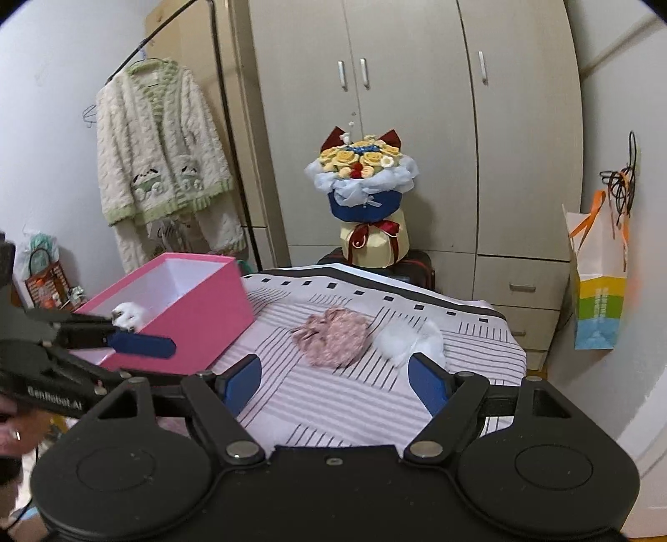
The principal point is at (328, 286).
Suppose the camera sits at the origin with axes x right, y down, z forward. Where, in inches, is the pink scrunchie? (-0.1, 2.3, 14.7)
